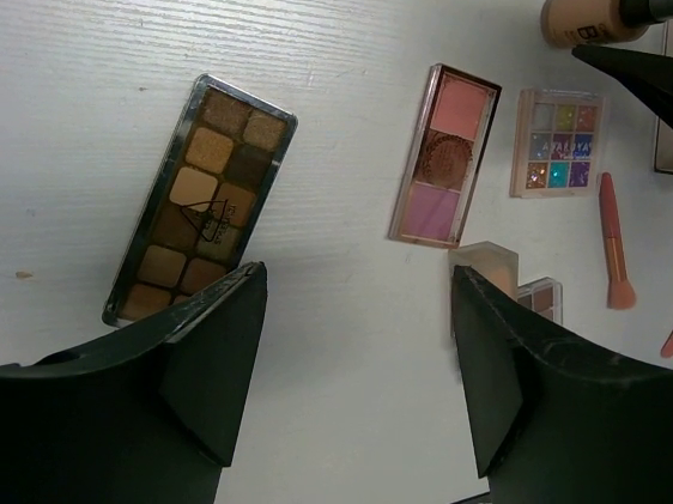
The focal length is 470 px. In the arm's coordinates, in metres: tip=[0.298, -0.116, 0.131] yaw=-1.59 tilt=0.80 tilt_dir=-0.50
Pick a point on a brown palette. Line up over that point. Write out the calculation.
Brown palette: pixel (230, 141)
Where the gripper would land: (271, 213)
Gap right in the image ≈ -0.021 m
Gap up in the image ≈ 0.039 m
Image right, in the arm's axes = (cos(yaw), sin(yaw)) = (cos(-1.59), sin(-1.59)) = (-0.019, -1.000)
Image up, in the arm's axes = (-sin(yaw), cos(yaw)) = (1.000, -0.019)
Move = gap right × image right + gap up × image up = -0.021 × (-0.019, -1.000) + 0.039 × (1.000, -0.019) = (0.039, 0.020) m
New position = tip + move = (0.298, -0.116) + (0.039, 0.020) = (0.337, -0.096) m
Length of the move = √(0.039² + 0.020²) = 0.044 m
Lined up before the move (within 0.02 m)? 0.044 ≥ 0.02, so no
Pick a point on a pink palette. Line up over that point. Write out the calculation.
Pink palette: pixel (459, 105)
Where the gripper would land: (271, 213)
Gap right in the image ≈ 0.111 m
Gap up in the image ≈ 0.058 m
Image right, in the arm's axes = (cos(yaw), sin(yaw)) = (cos(-1.59), sin(-1.59)) = (-0.019, -1.000)
Image up, in the arm's axes = (-sin(yaw), cos(yaw)) = (1.000, -0.019)
Move = gap right × image right + gap up × image up = 0.111 × (-0.019, -1.000) + 0.058 × (1.000, -0.019) = (0.056, -0.112) m
New position = tip + move = (0.298, -0.116) + (0.056, -0.112) = (0.354, -0.228) m
Length of the move = √(0.056² + (-0.112)²) = 0.125 m
Lined up before the move (within 0.02 m)? 0.125 ≥ 0.02, so no
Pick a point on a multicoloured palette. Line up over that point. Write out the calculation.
Multicoloured palette: pixel (559, 121)
Where the gripper would land: (271, 213)
Gap right in the image ≈ 0.192 m
Gap up in the image ≈ 0.051 m
Image right, in the arm's axes = (cos(yaw), sin(yaw)) = (cos(-1.59), sin(-1.59)) = (-0.019, -1.000)
Image up, in the arm's axes = (-sin(yaw), cos(yaw)) = (1.000, -0.019)
Move = gap right × image right + gap up × image up = 0.192 × (-0.019, -1.000) + 0.051 × (1.000, -0.019) = (0.047, -0.193) m
New position = tip + move = (0.298, -0.116) + (0.047, -0.193) = (0.345, -0.309) m
Length of the move = √(0.047² + (-0.193)²) = 0.199 m
Lined up before the move (within 0.02 m)? 0.199 ≥ 0.02, so no
